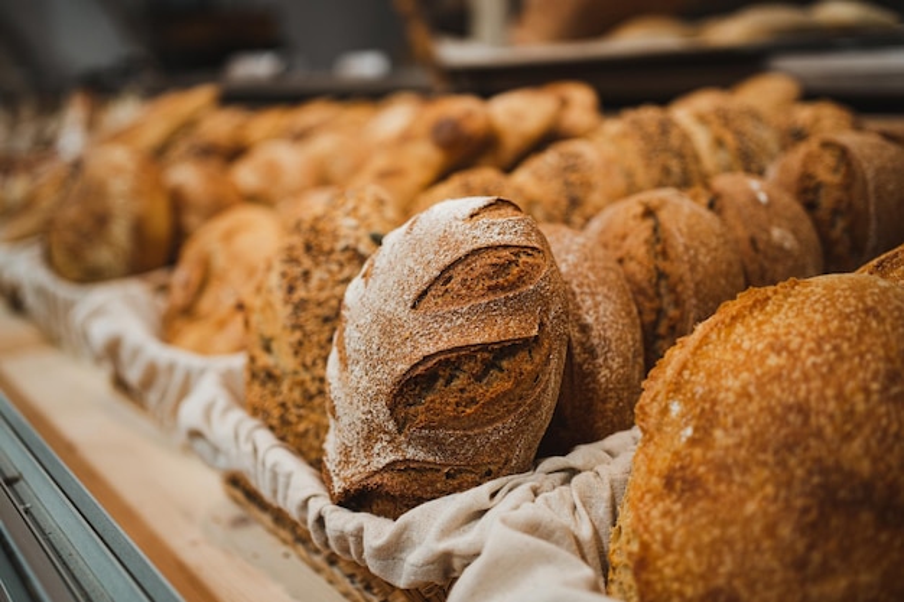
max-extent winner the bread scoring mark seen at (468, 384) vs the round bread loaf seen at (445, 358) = the round bread loaf
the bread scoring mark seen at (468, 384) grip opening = 5.2 cm
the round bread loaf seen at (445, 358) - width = 14.5 cm
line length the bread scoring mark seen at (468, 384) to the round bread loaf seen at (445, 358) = 2.2 cm
